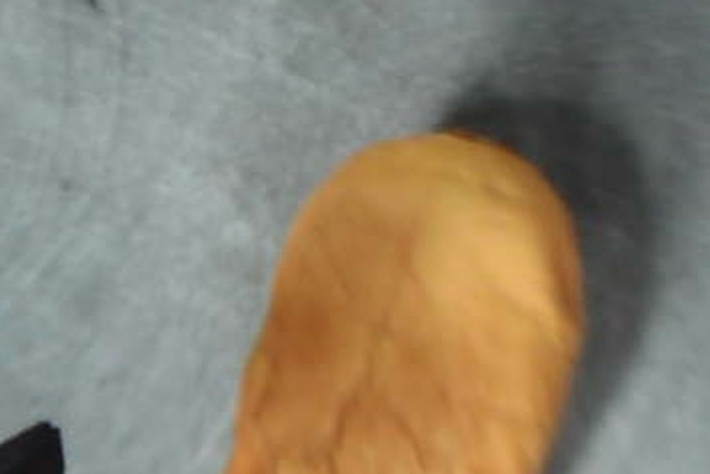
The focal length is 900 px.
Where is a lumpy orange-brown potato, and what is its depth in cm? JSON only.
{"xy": [411, 367], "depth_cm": 13.3}
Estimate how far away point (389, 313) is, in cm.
13.4
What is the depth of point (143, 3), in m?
0.185
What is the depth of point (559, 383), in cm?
13.5
